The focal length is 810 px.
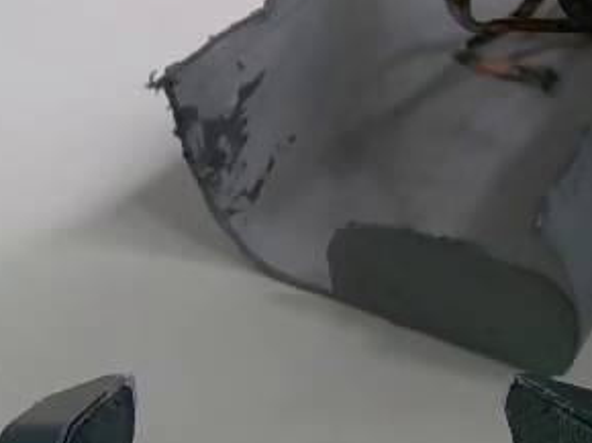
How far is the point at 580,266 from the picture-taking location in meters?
0.160

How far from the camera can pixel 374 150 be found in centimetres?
22.8

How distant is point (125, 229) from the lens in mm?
210

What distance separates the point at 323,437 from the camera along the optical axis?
0.158 metres

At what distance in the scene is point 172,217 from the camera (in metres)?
0.212

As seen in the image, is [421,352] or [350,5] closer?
[421,352]

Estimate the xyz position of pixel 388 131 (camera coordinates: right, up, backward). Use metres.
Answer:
(0.026, 0.024, -0.234)

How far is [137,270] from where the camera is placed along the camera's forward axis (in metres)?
0.199

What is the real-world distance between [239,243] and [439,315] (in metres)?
0.055

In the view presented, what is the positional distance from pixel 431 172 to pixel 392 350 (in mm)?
61

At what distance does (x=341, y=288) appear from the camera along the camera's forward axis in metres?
0.187

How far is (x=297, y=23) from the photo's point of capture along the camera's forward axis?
0.703 feet

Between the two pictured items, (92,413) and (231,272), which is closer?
(92,413)

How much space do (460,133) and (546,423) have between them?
0.147 metres

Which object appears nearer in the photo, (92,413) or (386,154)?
(92,413)

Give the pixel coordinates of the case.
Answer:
(452, 227)

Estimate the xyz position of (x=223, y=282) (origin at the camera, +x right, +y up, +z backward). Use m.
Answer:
(-0.017, -0.015, -0.194)

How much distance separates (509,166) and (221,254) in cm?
7.8
